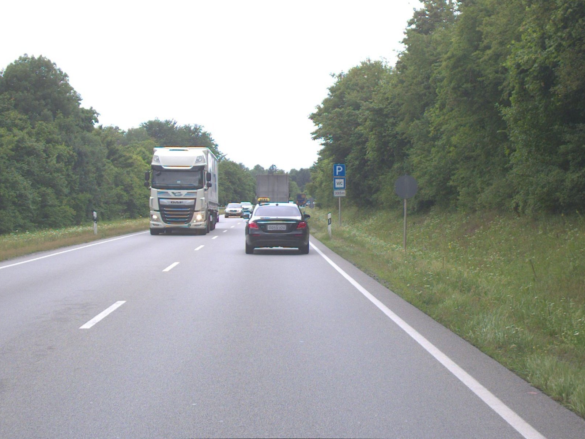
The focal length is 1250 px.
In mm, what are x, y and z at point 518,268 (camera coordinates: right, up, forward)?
(4612, -985, 25610)

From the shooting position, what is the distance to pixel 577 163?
29047 millimetres

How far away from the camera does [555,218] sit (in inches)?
1243

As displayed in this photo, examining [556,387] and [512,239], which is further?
[512,239]

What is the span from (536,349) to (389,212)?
60205 millimetres

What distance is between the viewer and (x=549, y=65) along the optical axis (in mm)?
27699

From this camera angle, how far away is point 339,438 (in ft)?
26.6

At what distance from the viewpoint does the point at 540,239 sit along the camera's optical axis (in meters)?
29.3

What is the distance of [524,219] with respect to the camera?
3554cm

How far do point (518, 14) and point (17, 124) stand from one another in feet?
167

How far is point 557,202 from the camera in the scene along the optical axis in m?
31.4

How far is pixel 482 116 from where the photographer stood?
40.5m

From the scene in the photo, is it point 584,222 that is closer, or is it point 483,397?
point 483,397

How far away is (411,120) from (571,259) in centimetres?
3587

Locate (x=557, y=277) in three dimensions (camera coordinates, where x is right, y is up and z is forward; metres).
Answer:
(4.84, -1.05, 22.93)

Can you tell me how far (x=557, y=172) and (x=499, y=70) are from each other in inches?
298

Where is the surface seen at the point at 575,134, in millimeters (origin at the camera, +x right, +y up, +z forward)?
(6684, 2004, 29679)

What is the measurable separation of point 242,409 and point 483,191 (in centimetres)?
3519

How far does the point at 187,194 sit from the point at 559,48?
31.6 meters

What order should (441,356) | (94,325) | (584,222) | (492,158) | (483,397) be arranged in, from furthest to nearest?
(492,158)
(584,222)
(94,325)
(441,356)
(483,397)

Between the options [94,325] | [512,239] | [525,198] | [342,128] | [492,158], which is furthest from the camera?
[342,128]

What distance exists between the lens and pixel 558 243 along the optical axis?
27.4 meters

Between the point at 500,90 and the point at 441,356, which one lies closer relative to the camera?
the point at 441,356
